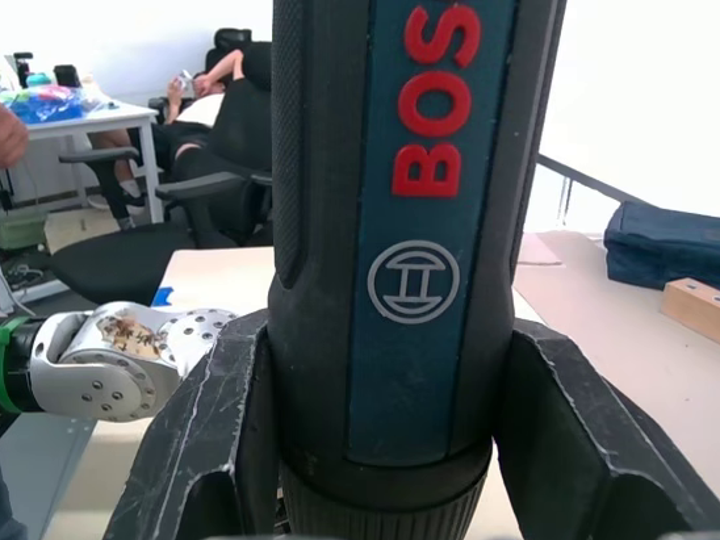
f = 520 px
Can you tell how far the spot at (488,227) is from the camera, in centimetres? Answer: About 6.4 cm.
Can you tell how far the spot at (5,414) is from the camera, in centimetres? Answer: About 29.0 cm.
Can you tell how far the spot at (310,193) is from the camera, in centimetres? Answer: About 6.3 cm.
Can you tell how far the spot at (501,112) is from the camera, in centimetres? Answer: About 6.0 cm.
Can you tell how far the spot at (175,484) is from the camera, in centimetres? Answer: About 5.6 cm.
